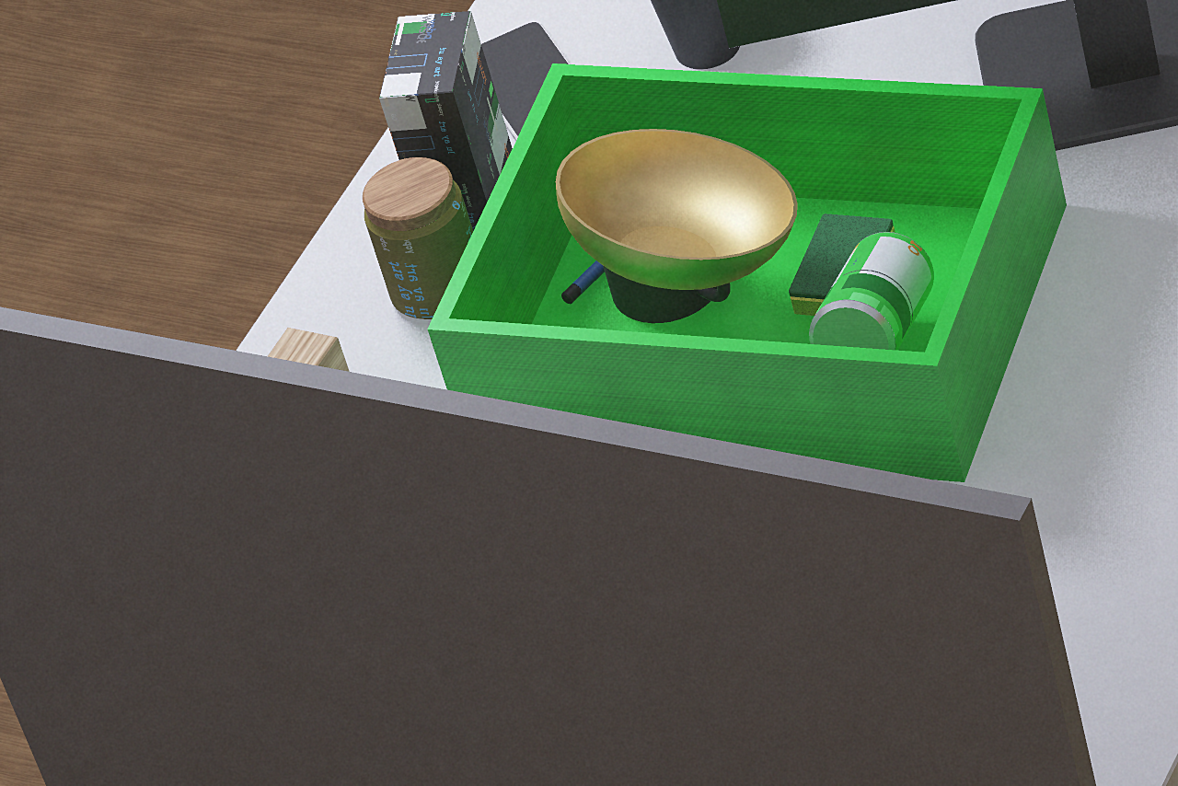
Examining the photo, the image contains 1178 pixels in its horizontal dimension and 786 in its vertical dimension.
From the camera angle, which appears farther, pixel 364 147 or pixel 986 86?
pixel 364 147

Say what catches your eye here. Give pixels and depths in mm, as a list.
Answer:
- jar (416, 231): 4121 mm
- can (875, 294): 3947 mm

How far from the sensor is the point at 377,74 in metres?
5.655

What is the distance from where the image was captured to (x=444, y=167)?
4143 millimetres

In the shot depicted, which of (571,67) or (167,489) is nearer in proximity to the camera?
(167,489)

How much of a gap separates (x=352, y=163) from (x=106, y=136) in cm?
29.3

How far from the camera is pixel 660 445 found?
3.456 meters

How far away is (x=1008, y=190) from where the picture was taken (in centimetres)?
398.1

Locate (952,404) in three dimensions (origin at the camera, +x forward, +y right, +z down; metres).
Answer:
(3.892, 0.265, 0.008)

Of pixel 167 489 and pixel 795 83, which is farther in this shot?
pixel 795 83

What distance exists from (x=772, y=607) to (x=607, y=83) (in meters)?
0.763

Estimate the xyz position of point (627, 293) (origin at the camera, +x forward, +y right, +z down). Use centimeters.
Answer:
(411.2, 2.9, -7.7)

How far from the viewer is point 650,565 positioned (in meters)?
3.543

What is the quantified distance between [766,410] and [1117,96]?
1.466 feet

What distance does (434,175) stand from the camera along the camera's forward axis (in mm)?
4139

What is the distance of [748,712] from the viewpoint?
3.612 m

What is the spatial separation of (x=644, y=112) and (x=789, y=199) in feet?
0.640

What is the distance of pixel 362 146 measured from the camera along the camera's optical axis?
18.287 feet
